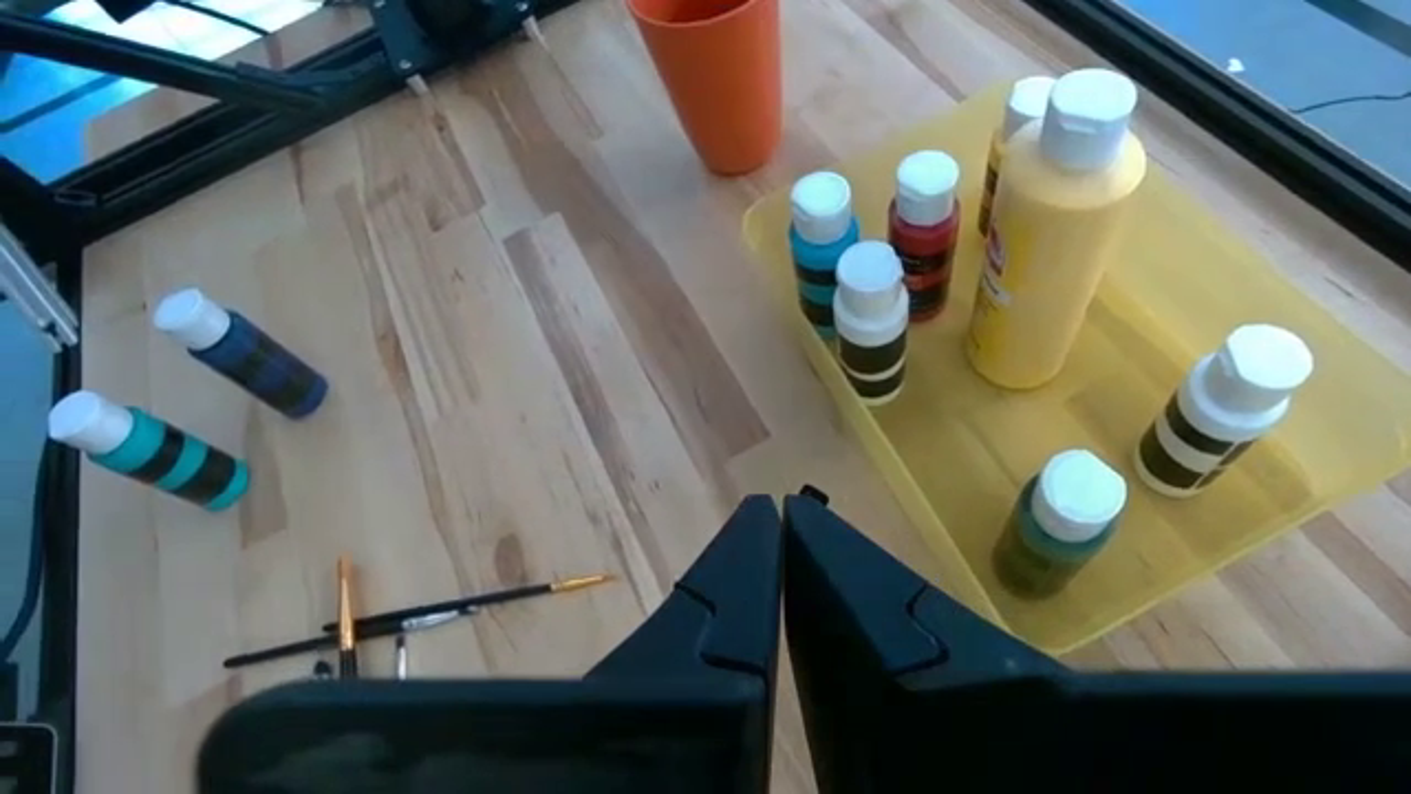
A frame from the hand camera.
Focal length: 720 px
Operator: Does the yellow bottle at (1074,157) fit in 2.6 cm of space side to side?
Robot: no
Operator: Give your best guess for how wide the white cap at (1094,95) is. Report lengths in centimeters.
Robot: approximately 2.5 cm
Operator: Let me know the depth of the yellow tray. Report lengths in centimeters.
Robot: approximately 36.1 cm
